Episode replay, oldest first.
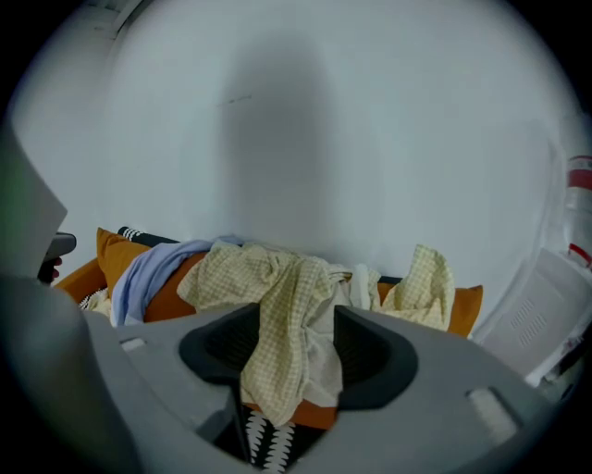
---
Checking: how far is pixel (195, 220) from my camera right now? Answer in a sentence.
In camera coordinates, pixel (195, 220) has a depth of 348 mm.
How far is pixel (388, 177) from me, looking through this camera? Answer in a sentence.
The distance between the lens and pixel (388, 177) is 215 mm.
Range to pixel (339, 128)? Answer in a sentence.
In camera coordinates, pixel (339, 128) has a depth of 203 mm.
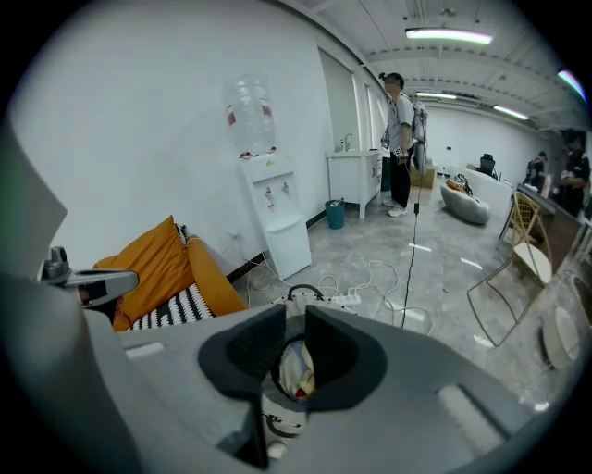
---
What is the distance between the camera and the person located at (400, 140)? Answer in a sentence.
The range from the camera to the person located at (400, 140) is 1152 mm.
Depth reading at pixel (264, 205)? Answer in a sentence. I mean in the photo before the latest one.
The distance from the camera to pixel (264, 205) is 287 mm.
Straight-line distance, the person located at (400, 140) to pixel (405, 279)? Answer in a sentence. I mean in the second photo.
In the real scene, the person located at (400, 140) and pixel (405, 279) are separated by 1450 mm, point to point.
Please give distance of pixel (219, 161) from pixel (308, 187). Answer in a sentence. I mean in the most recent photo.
From pixel (219, 161) to pixel (308, 187) it is 939 mm.
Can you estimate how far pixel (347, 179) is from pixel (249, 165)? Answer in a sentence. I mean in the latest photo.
Pixel (347, 179) lies at a distance from pixel (249, 165) of about 1293 mm.
